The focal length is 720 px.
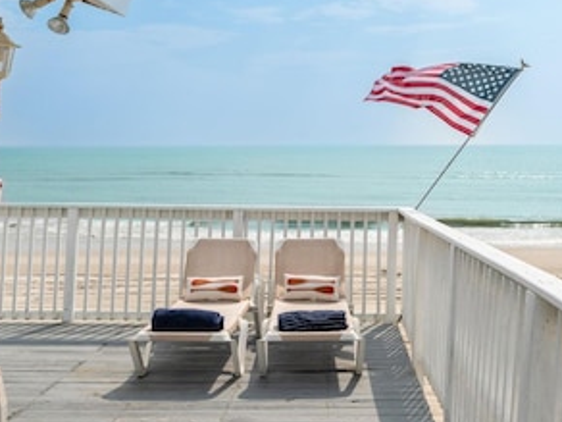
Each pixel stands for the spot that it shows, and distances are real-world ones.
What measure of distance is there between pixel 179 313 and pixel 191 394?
0.50 meters

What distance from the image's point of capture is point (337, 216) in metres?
5.99

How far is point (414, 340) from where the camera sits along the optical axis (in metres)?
4.82

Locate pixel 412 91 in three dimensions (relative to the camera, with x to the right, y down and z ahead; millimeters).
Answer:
(1136, -1026, 6079)

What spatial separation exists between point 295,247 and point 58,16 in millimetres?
2536

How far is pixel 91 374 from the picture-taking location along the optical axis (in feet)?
15.6

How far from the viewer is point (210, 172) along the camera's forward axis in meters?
35.2

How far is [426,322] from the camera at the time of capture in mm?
4349

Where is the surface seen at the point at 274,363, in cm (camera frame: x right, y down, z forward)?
(-3, 99, 495)

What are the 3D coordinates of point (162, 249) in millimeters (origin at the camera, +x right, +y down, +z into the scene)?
(-2207, 691, 14112)

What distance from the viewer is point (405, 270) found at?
5.42m

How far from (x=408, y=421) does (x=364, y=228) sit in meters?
2.28

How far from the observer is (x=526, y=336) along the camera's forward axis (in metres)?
2.12

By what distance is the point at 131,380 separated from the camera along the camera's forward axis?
4614 millimetres

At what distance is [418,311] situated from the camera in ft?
15.4
